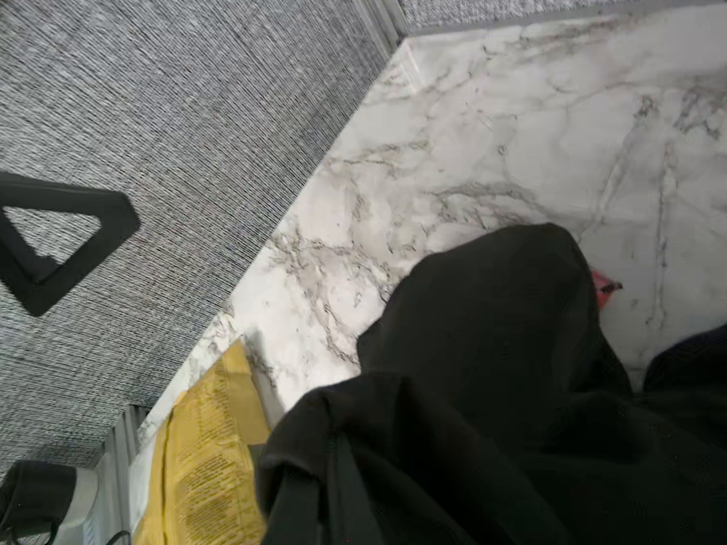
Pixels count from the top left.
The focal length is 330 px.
Prompt: Tell me the distance from the viewpoint to the surface at (618, 81). A rough figure will do. Write numbers in words.
Response: Thirty centimetres.

Prompt: distance the surface at (320, 456) and the surface at (509, 58)
A rough figure will do. Write numbers in words.
Response: Forty-three centimetres.

Prompt: Distance of the surface at (320, 456) from the lens? A rough figure will do. Write numbers in words.
Response: Eight centimetres.

Prompt: distance from camera to the surface at (246, 338)? A rough figure will do. Write numbers in words.
Response: Forty-two centimetres.

